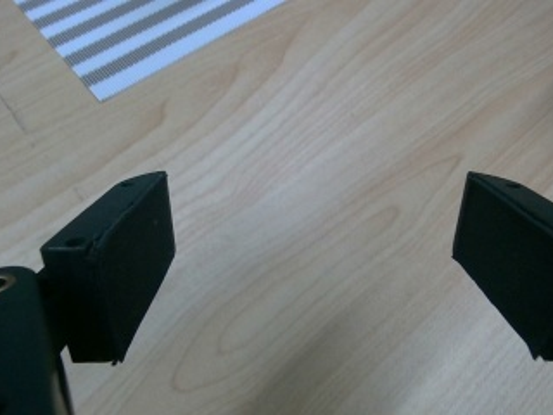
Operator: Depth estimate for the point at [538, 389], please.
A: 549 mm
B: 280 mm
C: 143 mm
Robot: C
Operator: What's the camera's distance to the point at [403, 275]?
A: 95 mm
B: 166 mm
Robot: B
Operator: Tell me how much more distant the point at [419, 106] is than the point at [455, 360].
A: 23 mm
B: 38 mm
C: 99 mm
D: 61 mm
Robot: D
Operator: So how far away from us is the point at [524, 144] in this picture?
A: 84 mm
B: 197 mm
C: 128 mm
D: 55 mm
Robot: B
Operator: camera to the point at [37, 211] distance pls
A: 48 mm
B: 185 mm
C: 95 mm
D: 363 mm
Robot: B
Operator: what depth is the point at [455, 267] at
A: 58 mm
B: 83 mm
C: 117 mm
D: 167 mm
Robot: D
